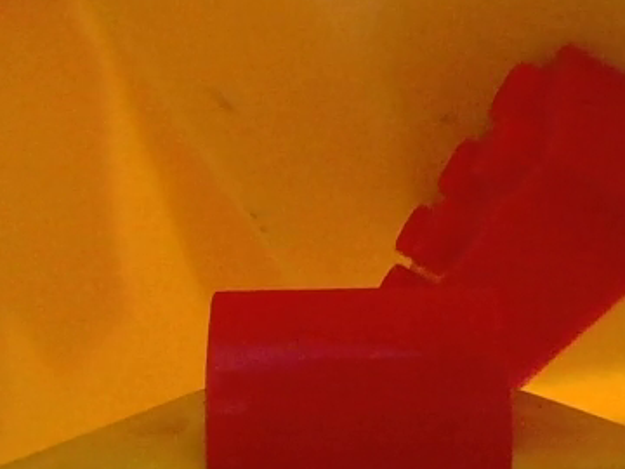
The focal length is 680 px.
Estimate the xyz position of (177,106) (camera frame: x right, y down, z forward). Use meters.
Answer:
(-0.028, -0.027, 0.142)

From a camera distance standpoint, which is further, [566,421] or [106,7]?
[106,7]

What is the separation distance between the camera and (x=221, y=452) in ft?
0.227

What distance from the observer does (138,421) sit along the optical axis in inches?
3.27

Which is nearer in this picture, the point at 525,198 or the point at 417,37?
the point at 525,198

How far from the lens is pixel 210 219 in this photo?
0.499 ft

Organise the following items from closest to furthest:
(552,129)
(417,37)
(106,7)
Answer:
1. (552,129)
2. (417,37)
3. (106,7)

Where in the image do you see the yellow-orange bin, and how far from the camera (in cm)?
(113,9), 13.4 cm

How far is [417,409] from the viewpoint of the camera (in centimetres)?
6.9

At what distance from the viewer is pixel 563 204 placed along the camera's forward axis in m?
0.091

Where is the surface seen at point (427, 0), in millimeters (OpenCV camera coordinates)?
(19, -38, 108)

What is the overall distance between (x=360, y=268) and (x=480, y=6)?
0.065 meters

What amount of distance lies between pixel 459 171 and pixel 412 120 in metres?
0.017

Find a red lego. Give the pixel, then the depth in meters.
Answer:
(358,416), 0.069 meters

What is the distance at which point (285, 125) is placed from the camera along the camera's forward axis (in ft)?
0.443

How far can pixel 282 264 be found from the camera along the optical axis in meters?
0.159

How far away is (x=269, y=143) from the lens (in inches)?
5.48

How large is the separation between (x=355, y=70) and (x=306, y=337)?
6.5 centimetres
